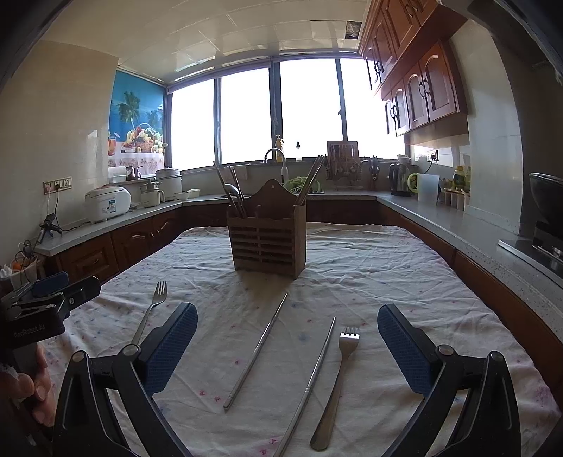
**I'd like to know which is nearer the camera: the spot at pixel x=168, y=371 or the spot at pixel x=175, y=175.**
From the camera's viewpoint, the closer of the spot at pixel x=168, y=371 and the spot at pixel x=175, y=175 is the spot at pixel x=168, y=371.

**Estimate the distance between the camera and the spot at pixel x=439, y=174.**
From the lens, the spot at pixel x=439, y=174 is about 124 centimetres away.

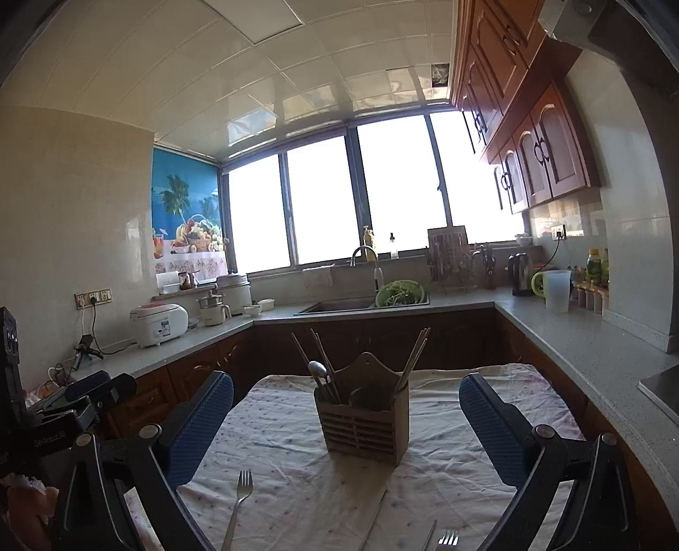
**I'd like to know which is nearer the camera: the spot at pixel x=169, y=319 or the spot at pixel x=322, y=116.**
From the camera's viewpoint, the closer of the spot at pixel x=169, y=319 and the spot at pixel x=322, y=116 is the spot at pixel x=169, y=319.

**Estimate the distance between the camera and the spot at pixel x=194, y=136.**
From the lens, the spot at pixel x=194, y=136 is about 178 centimetres away.

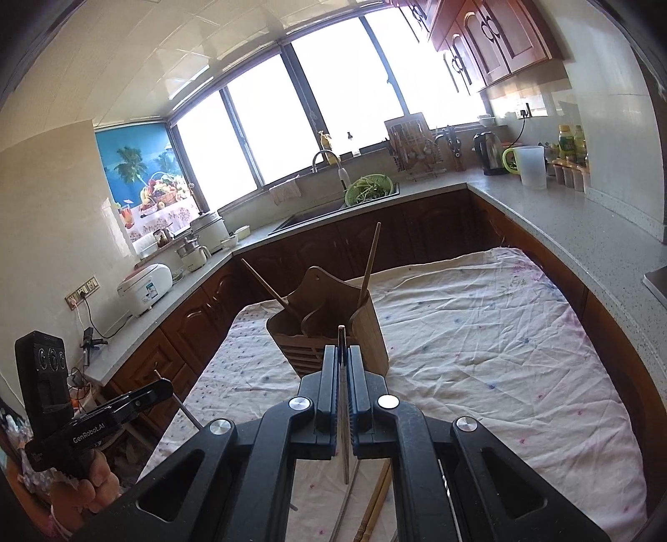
**I'd like to know which is nearer the camera: the spot at pixel x=457, y=406 or the spot at pixel x=391, y=246.**
From the camera's viewpoint, the closer of the spot at pixel x=457, y=406 and the spot at pixel x=391, y=246 is the spot at pixel x=457, y=406.

**Estimate the distance between the camera and the spot at pixel x=428, y=173.**
From the lens, the spot at pixel x=428, y=173 is about 142 centimetres away.

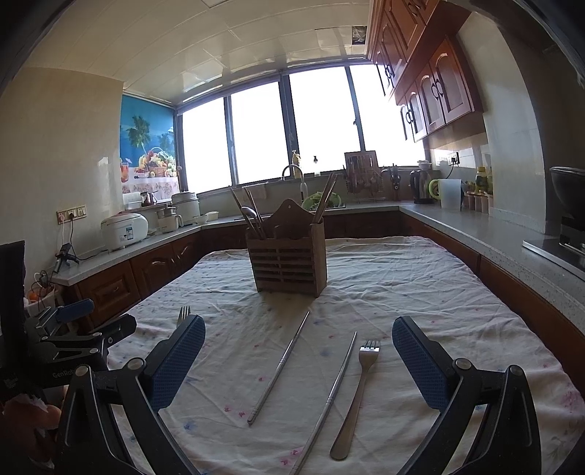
**Estimate the distance between the camera and the spot at pixel x=183, y=354.**
From the lens, the spot at pixel x=183, y=354 is about 8 centimetres away.

